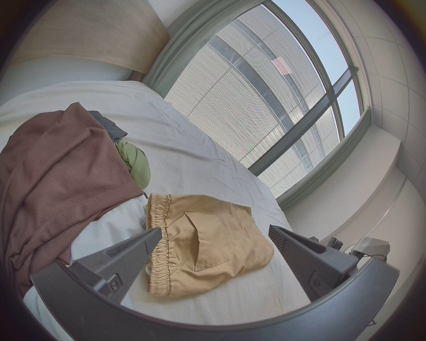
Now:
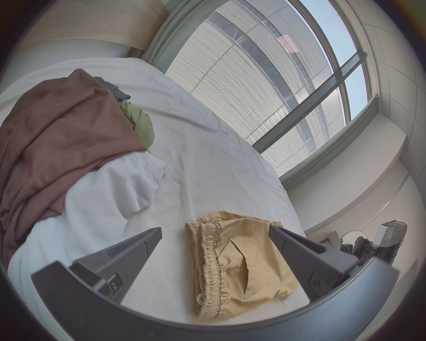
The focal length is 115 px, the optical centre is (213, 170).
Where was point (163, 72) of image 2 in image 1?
[162, 97]
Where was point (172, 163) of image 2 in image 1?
hidden
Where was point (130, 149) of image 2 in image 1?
[127, 197]
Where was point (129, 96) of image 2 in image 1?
[126, 133]
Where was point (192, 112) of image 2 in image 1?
[189, 141]
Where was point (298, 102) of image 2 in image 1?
[293, 121]
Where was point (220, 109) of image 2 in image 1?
[217, 134]
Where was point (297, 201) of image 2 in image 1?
[295, 221]
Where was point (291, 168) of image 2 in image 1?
[288, 188]
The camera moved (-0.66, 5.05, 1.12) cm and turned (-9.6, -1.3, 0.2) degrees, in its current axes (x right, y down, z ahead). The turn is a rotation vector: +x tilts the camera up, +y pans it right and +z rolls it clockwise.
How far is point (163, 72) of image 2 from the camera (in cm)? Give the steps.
Match in image 1: (162, 97)
Lens distortion: too large to triangulate
Depth ≈ 74.8 cm
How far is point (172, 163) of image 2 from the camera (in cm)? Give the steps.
Match in image 1: hidden, so can't triangulate
Depth ≈ 26.5 cm
